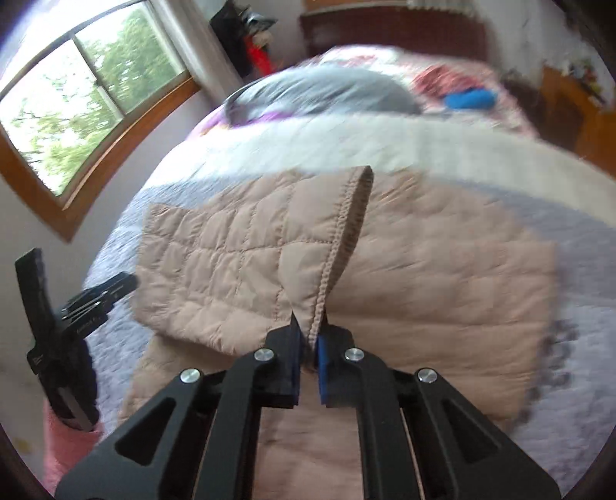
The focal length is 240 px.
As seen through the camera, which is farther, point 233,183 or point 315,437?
point 233,183

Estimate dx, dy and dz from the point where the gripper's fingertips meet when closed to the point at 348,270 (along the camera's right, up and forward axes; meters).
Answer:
(0.042, 0.018, 0.120)

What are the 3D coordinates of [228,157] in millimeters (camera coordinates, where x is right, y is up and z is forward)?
(-185, 223, 498)

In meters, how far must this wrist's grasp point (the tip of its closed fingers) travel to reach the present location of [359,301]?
0.101

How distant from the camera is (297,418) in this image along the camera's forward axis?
0.185 metres

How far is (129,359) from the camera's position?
0.950 ft

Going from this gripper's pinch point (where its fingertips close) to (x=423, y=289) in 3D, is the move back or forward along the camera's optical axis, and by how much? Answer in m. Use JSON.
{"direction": "forward", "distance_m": 0.081}

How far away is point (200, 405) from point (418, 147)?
426 millimetres

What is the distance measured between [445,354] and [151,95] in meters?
1.931

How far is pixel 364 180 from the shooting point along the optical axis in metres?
0.111

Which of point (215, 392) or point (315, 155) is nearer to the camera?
point (215, 392)

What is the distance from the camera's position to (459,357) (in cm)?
16.8

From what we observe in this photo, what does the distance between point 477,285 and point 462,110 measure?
3.664ft

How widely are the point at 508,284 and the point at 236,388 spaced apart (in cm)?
26.0

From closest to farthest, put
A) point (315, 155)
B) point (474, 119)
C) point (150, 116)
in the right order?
point (315, 155)
point (474, 119)
point (150, 116)

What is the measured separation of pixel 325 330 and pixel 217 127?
0.994 m

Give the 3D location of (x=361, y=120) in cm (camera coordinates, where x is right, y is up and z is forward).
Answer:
(10.9, 27.3, 42.6)

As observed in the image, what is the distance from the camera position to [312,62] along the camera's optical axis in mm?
1555

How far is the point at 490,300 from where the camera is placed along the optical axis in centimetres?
18.2

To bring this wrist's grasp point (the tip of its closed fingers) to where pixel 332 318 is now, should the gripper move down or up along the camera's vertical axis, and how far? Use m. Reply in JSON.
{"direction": "down", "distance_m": 0.027}

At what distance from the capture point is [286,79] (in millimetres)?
692

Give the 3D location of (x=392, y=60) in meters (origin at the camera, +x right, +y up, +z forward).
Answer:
(0.660, 1.513, 1.303)

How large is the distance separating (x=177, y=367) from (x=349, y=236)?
0.275 metres

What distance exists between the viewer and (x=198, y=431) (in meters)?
0.050

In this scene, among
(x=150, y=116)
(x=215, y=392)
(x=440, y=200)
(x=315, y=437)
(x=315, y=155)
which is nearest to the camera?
(x=215, y=392)

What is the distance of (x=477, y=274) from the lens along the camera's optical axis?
199 millimetres

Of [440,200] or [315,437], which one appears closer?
[315,437]
